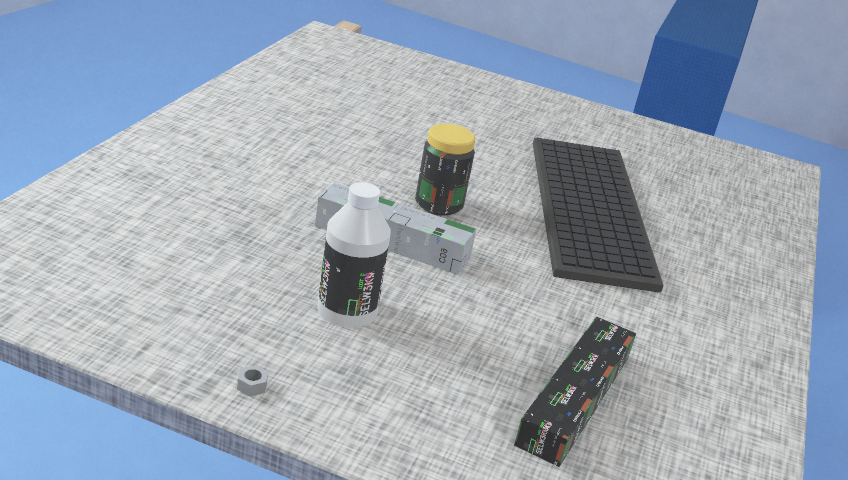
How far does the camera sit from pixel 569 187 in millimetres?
1333

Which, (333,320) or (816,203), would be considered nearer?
(333,320)

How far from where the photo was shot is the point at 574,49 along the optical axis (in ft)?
14.000

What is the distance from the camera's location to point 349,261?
979 mm

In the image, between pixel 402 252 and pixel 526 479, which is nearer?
pixel 526 479

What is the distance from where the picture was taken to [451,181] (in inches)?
47.93

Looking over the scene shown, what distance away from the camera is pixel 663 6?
13.200 feet

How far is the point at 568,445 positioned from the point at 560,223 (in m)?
0.412

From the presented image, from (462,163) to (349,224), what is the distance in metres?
0.278

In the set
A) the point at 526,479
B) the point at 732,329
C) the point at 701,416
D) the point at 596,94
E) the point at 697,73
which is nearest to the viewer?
the point at 526,479

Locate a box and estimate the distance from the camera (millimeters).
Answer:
[574, 392], 932 millimeters

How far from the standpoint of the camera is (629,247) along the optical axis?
4.003 ft

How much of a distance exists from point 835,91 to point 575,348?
328.4cm

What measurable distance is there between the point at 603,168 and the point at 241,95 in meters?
0.535

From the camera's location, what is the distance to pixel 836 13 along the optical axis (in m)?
3.745

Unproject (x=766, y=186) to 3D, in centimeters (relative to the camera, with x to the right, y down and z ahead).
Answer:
(50.8, -7.9, 147.7)

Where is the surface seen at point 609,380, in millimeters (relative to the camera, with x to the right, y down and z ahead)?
(182, 138, 979)

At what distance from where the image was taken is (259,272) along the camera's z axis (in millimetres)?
1079
